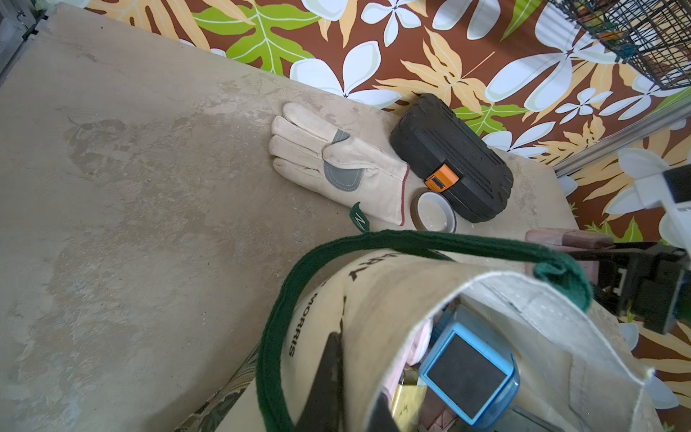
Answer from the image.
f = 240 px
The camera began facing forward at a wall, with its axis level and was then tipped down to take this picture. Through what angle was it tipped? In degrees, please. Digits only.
57
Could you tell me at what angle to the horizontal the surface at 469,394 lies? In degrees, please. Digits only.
51
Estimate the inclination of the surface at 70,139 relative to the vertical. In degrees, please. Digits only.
90
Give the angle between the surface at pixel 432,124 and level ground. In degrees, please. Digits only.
2
